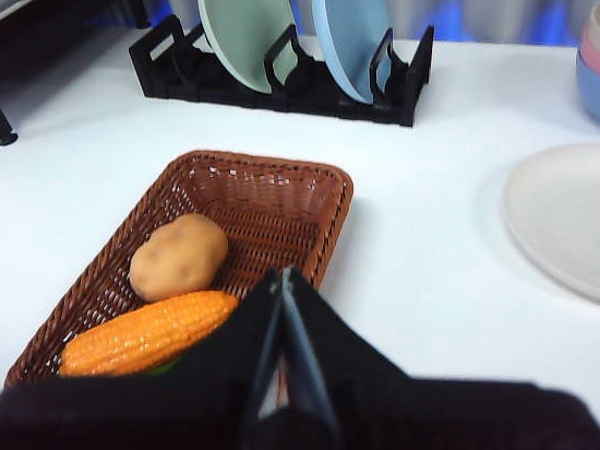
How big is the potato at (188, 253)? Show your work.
True span ≈ 8.2 cm
Edges: (130, 268), (227, 243)
Apparent span = √((227 - 130)² + (268 - 243)²) = 100 px
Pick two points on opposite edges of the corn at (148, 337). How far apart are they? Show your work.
True span ≈ 4.4 cm
Edges: (138, 309), (159, 364)
Apparent span = √((159 - 138)² + (364 - 309)²) = 59 px
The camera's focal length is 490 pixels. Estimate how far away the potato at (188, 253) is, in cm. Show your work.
Distance from the camera = focal length × true span / apparent span = 490 × 8.2 / 100 = 40.2 cm
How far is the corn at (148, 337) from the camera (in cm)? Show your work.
Distance from the camera = focal length × true span / apparent span = 490 × 4.4 / 59 = 36.5 cm
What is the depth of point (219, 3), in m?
0.607
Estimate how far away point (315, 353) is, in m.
0.086
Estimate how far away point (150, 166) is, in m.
0.602
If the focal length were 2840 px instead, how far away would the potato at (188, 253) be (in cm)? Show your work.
Distance from the camera = focal length × true span / apparent span = 2840 × 8.2 / 100 = 232.9 cm
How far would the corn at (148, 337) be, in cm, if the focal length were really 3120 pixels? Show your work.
Distance from the camera = focal length × true span / apparent span = 3120 × 4.4 / 59 = 232.7 cm
